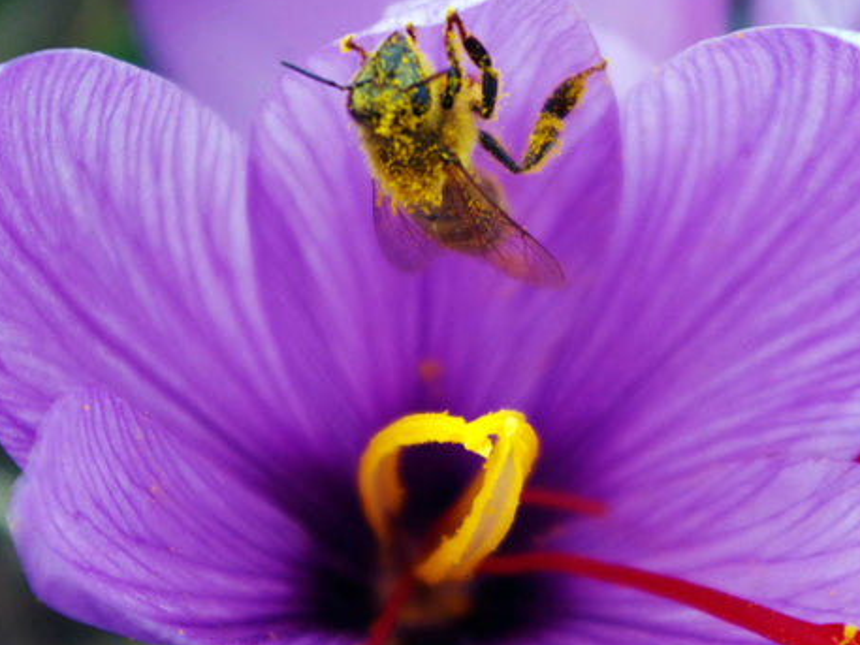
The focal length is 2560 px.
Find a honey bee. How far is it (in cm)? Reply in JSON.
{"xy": [443, 153], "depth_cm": 13.6}
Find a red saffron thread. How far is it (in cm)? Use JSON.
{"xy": [757, 619], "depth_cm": 12.9}
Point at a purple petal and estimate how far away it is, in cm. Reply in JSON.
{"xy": [770, 566], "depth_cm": 13.4}
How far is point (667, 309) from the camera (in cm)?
13.9
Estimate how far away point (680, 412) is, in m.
0.139
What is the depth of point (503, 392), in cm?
14.3
